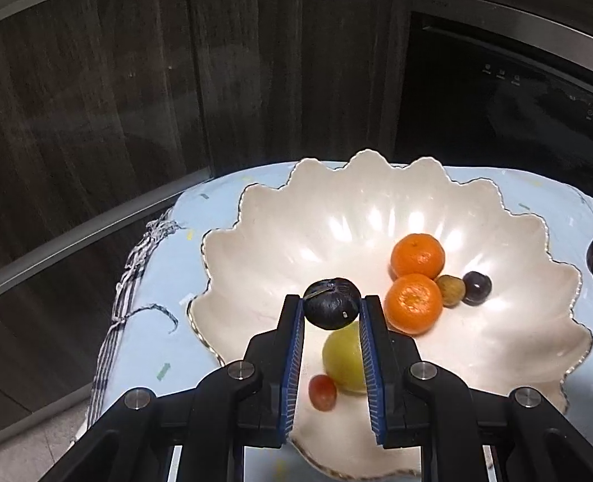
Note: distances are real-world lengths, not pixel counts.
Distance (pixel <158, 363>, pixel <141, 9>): 38.2cm
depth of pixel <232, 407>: 7.2cm
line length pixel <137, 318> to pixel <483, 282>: 29.0cm
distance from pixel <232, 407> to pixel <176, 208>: 32.6cm
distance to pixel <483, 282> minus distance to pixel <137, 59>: -9.8cm
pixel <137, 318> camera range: 26.5cm
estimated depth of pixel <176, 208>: 36.7cm
